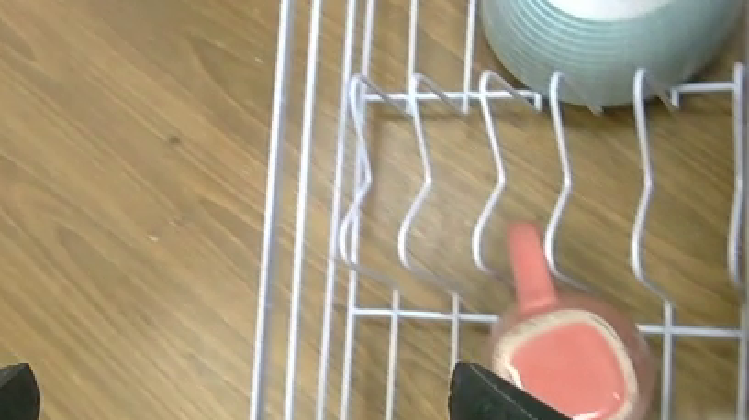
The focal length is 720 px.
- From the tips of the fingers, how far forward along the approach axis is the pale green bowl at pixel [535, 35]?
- Something like 7.9in.
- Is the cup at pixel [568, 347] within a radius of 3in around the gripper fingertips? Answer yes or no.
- No
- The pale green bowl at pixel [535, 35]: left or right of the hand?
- From what I can see, right.
